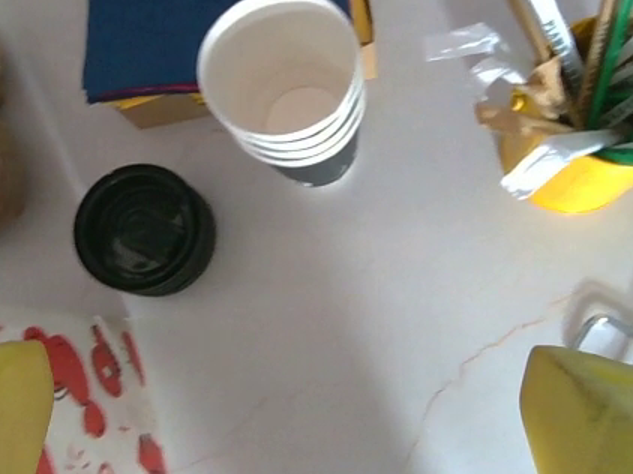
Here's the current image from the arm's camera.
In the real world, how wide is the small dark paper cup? 0.097m
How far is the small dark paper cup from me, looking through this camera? 0.422m
